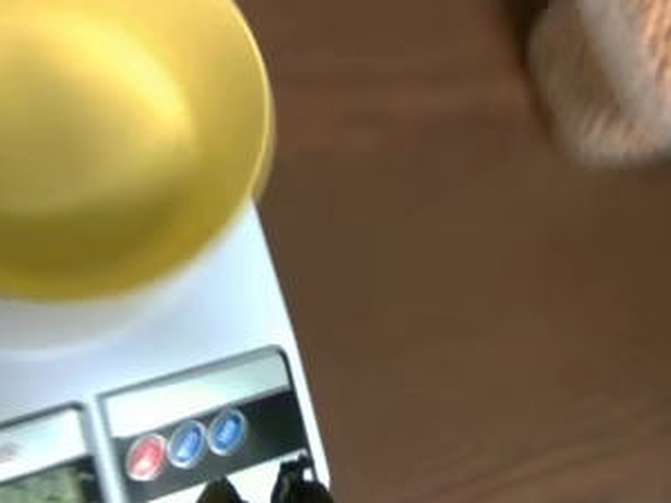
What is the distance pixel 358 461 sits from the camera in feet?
0.94

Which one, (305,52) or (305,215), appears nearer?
(305,215)

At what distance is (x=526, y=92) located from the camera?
370mm

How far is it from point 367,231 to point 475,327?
6.4 cm

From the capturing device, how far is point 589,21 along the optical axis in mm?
315

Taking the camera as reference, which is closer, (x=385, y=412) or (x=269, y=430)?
(x=269, y=430)

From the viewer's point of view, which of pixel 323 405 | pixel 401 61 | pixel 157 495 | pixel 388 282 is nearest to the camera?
pixel 157 495

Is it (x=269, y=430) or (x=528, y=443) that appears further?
(x=528, y=443)

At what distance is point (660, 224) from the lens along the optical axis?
383 millimetres

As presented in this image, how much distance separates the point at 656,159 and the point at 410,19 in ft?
0.49

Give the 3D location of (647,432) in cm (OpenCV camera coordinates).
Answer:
(14.3, 8.4, 34.6)

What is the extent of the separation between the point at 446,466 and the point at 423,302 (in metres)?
0.07

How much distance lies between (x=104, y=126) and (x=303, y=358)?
0.12 metres

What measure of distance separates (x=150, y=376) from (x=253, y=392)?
37mm

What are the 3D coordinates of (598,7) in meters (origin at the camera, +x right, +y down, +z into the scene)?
(0.106, -0.099, 0.309)

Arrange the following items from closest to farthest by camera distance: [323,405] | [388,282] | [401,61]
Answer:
[323,405] → [388,282] → [401,61]

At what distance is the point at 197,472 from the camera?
0.794ft

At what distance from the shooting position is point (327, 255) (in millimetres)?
303

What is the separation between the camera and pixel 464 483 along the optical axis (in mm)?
302

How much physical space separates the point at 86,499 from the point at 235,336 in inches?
2.88

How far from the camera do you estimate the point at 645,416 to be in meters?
0.35

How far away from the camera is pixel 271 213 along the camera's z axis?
0.976 ft

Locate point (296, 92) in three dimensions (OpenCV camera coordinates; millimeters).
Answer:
(-18, -69, 317)
